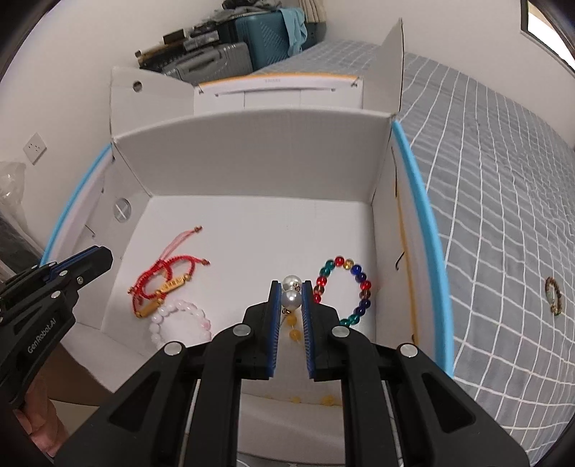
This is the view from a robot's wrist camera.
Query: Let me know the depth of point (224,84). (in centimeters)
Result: 36.2 cm or so.
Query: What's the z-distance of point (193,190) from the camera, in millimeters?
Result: Its depth is about 280 mm.
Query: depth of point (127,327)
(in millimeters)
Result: Around 193 mm.
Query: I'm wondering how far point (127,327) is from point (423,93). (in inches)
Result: They're about 35.0 in apart.
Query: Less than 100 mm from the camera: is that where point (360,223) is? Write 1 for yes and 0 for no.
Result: 0
